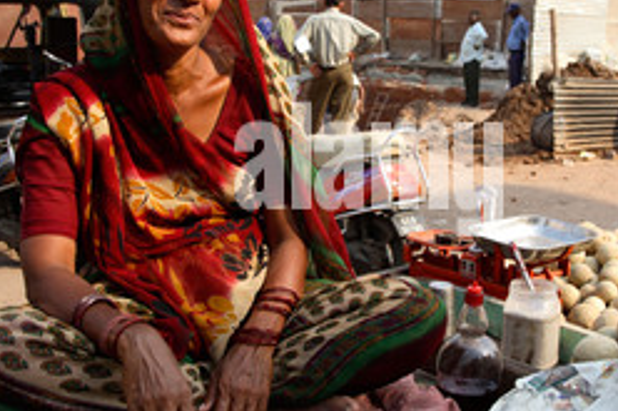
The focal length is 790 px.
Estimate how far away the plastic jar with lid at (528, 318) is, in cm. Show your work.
Endpoints: (532, 278), (532, 370)
Physical size ~ 29.8 cm
Apparent size = 370 - 278 = 92 px
Distance from the camera = focal length * physical size / apparent size = 790 * 29.8 / 92 = 255.9 cm
